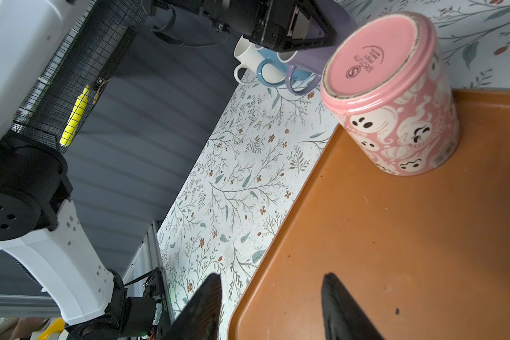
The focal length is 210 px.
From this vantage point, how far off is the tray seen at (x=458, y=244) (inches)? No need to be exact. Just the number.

7

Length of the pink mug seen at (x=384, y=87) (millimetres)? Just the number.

136

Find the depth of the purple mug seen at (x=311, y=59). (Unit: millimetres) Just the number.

275

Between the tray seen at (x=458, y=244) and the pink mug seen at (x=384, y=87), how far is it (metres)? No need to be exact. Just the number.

0.14

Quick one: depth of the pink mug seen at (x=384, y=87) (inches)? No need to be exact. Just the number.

5

